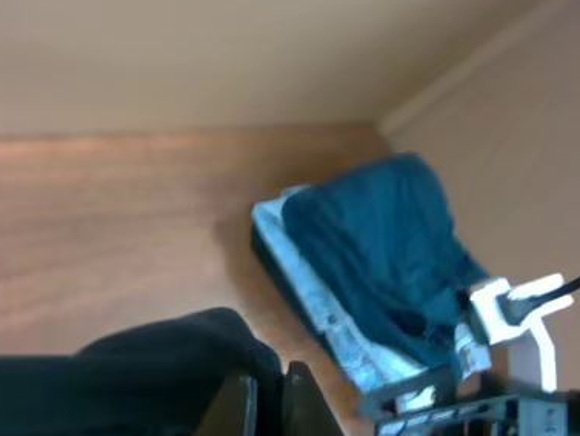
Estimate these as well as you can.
Input: Which has the larger depth value, the spot at (x=471, y=68) or the spot at (x=8, y=13)?
Output: spot at (x=471, y=68)
Input: How far into the scene is the spot at (x=83, y=291), counting from the camera (millimetres)? Just the number.
Output: 430
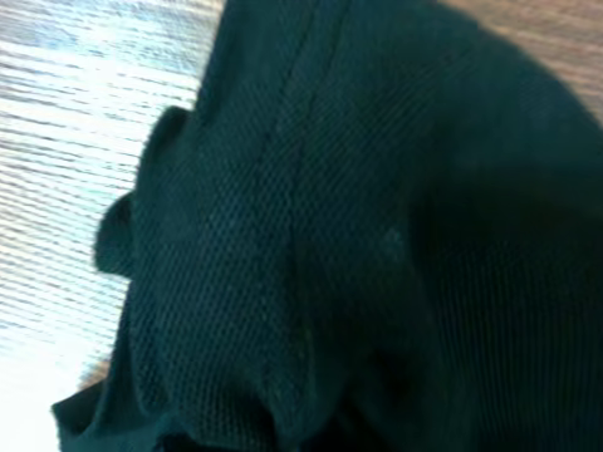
Input: How far into the scene is the spot at (x=107, y=299), counting from the camera (millimetres)? Just the number.
Output: 103
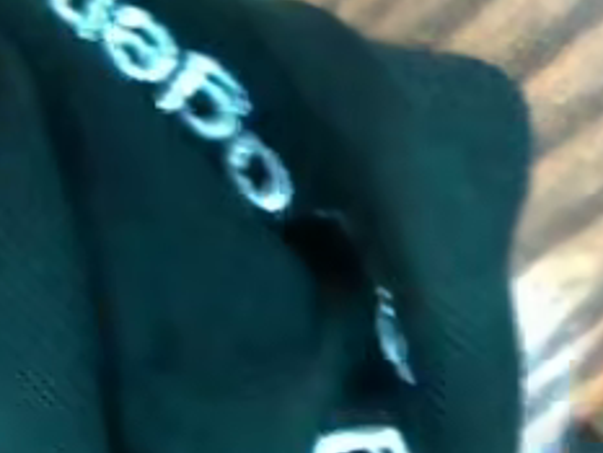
Input: How far into the scene is the spot at (x=306, y=257), counting from the camera (millimetres)? Just the number.
Output: 87
